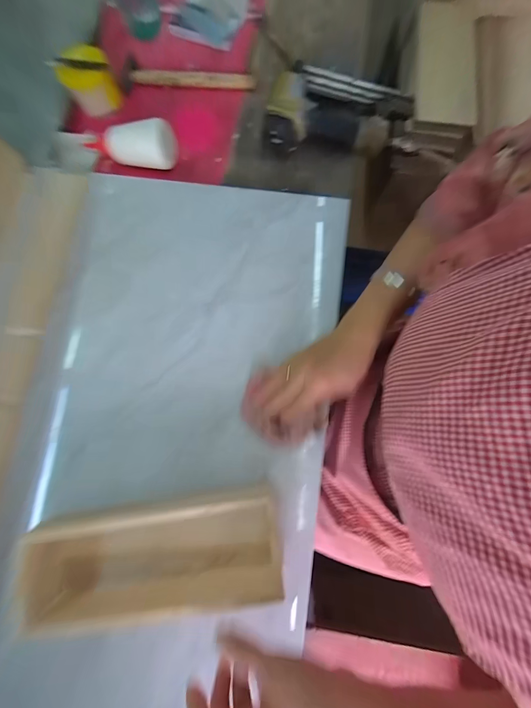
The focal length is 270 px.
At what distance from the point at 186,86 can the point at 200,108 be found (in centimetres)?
3.7

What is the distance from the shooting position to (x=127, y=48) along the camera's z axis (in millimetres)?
530

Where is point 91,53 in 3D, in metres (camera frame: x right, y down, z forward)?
(-0.287, -0.495, 0.450)

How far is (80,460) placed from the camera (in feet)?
1.18

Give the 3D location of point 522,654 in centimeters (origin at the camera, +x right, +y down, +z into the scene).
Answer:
(12.8, 14.9, 13.6)

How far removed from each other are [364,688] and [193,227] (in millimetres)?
544

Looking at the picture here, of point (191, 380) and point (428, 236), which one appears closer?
point (428, 236)

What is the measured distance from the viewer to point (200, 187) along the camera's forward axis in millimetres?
441

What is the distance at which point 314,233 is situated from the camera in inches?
16.54

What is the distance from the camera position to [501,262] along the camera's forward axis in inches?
7.03

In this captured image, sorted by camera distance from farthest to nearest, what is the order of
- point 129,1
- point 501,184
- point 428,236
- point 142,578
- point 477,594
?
point 129,1 > point 142,578 > point 428,236 > point 501,184 > point 477,594

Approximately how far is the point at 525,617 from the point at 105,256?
551 millimetres

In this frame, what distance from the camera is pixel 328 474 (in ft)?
1.37

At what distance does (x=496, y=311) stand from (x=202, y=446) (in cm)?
32.7

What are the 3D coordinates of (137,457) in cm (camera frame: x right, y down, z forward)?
(-16.8, 13.6, 35.7)

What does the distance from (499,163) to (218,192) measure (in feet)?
1.16

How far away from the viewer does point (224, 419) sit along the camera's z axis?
369 millimetres

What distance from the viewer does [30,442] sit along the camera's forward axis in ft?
1.28

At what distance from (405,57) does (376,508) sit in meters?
0.94

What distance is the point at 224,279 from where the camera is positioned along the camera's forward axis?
409 mm

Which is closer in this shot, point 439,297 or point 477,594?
point 477,594

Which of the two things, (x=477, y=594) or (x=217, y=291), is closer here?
(x=477, y=594)

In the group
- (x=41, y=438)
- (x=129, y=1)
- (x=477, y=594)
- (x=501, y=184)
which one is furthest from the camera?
(x=129, y=1)
